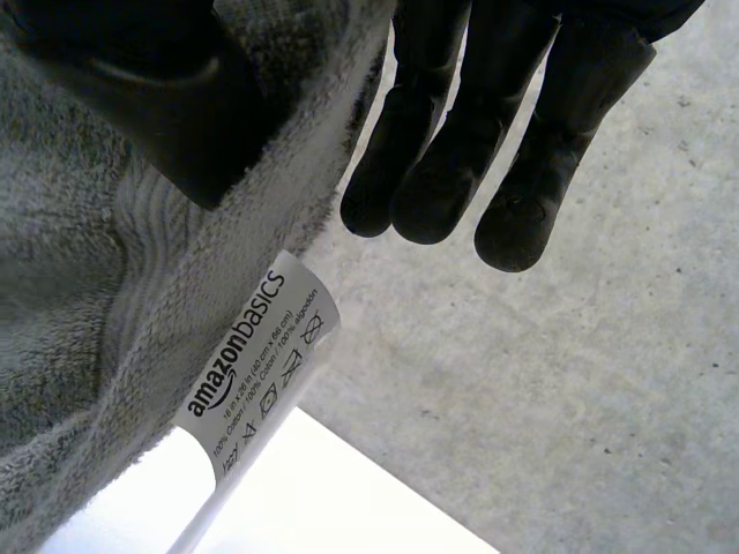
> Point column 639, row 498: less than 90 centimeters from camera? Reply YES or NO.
YES
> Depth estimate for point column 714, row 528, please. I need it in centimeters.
60.1 centimeters
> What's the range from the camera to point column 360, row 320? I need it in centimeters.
68.1 centimeters
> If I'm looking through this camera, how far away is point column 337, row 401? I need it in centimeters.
69.1 centimeters
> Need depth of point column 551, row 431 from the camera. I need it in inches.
25.1 inches
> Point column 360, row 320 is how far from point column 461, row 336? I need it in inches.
5.8 inches
